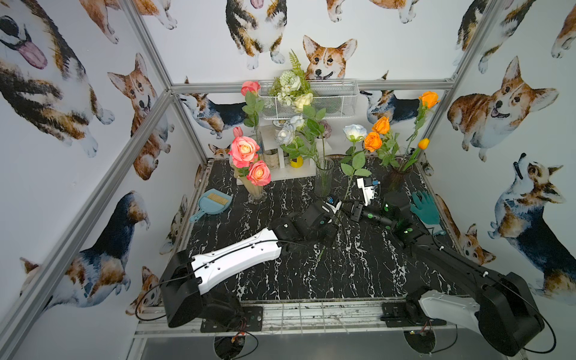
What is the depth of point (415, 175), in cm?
116.8
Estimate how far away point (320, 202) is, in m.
0.588
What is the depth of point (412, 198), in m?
1.060
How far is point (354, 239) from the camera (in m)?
0.940
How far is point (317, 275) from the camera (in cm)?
84.5
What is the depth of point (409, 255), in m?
0.603
